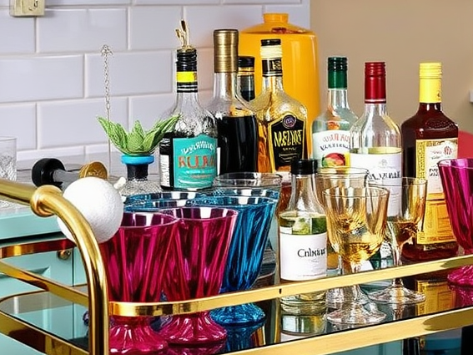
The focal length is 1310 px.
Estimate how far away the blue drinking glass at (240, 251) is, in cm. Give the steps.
Opposite edges: (236, 189), (233, 328)
Physical size: about 19.6 cm
Size in pixels = sqrt((236 - 233)^2 + (328 - 189)^2) = 139 px
Distance from the camera = focal length * physical size / size in pixels = 1310 * 19.6 / 139 = 184.7 cm
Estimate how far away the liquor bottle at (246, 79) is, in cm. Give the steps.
Opposite edges: (246, 55), (247, 102)
Physical size: about 9.3 cm
Size in pixels = sqrt((247 - 246)^2 + (102 - 55)^2) = 47 px
Distance from the camera = focal length * physical size / size in pixels = 1310 * 9.3 / 47 = 259.2 cm
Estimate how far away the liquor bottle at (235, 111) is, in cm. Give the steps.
Opposite edges: (217, 29), (243, 175)
Physical size: about 29.2 cm
Size in pixels = sqrt((243 - 217)^2 + (175 - 29)^2) = 148 px
Distance from the camera = focal length * physical size / size in pixels = 1310 * 29.2 / 148 = 258.5 cm
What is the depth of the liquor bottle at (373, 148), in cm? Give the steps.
Opposite edges: (368, 62), (396, 216)
Physical size: about 26.9 cm
Size in pixels = sqrt((396 - 368)^2 + (216 - 62)^2) = 157 px
Distance from the camera = focal length * physical size / size in pixels = 1310 * 26.9 / 157 = 224.5 cm
